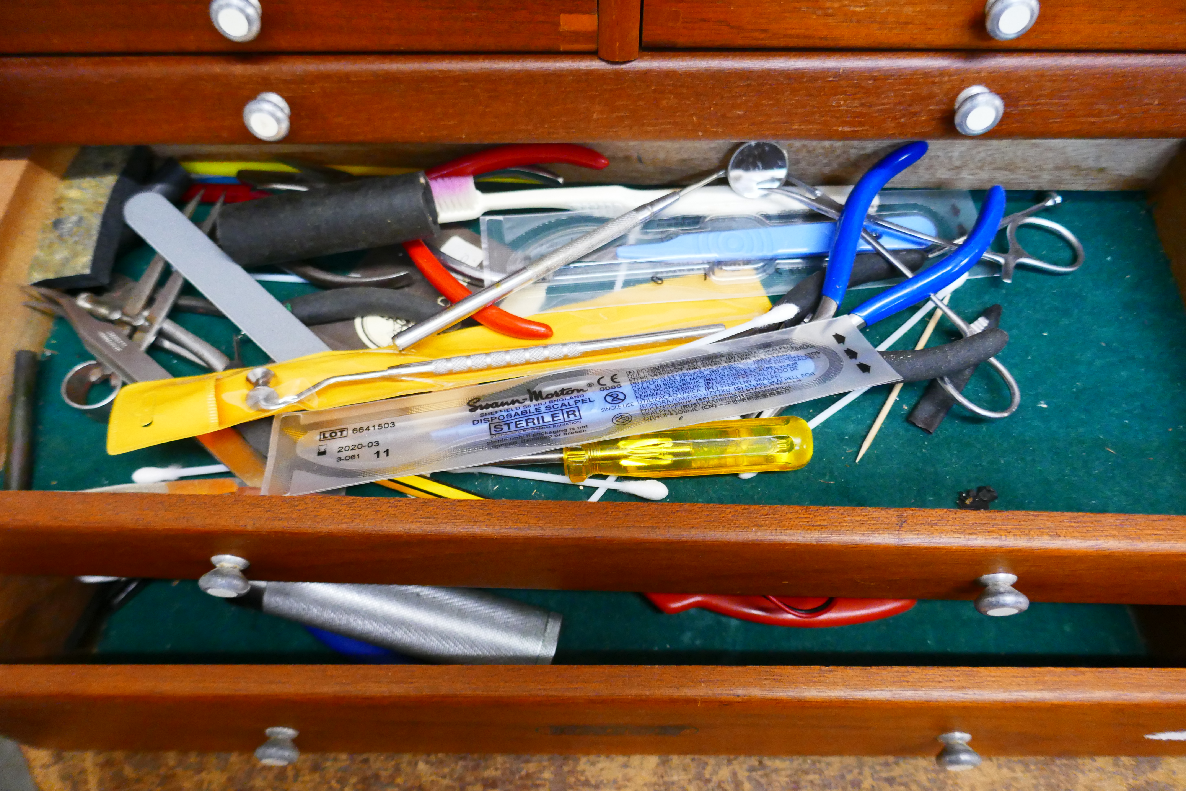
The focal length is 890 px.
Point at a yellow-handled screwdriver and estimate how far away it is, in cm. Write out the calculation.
Position in the image: (688, 451)
Opposite edges: (498, 465), (809, 441)
Size in pixels = √((809 - 498)² + (465 - 441)²) = 312 px
Physical size ≈ 9.2 cm
Distance = focal length × physical size / size in pixels = 890 × 9.2 / 312 = 26.2 cm
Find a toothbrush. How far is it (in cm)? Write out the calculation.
Position in the image: (603, 201)
Opposite edges: (435, 197), (841, 201)
Size in pixels = √((841 - 435)² + (201 - 197)²) = 406 px
Physical size ≈ 13.9 cm
Distance = focal length × physical size / size in pixels = 890 × 13.9 / 406 = 30.5 cm
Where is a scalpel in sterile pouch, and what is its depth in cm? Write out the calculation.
Position in the image: (567, 408)
Opposite edges: (268, 460), (880, 356)
Size in pixels = √((880 - 268)² + (460 - 356)²) = 621 px
Physical size ≈ 18.4 cm
Distance = focal length × physical size / size in pixels = 890 × 18.4 / 621 = 26.4 cm
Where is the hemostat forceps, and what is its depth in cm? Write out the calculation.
Position in the image: (989, 255)
Opposite edges: (776, 191), (1084, 255)
Size in pixels = √((1084 - 776)² + (255 - 191)²) = 315 px
Physical size ≈ 10.6 cm
Distance = focal length × physical size / size in pixels = 890 × 10.6 / 315 = 29.9 cm
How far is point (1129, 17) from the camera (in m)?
0.24
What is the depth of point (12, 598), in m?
0.26
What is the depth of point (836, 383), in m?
0.26
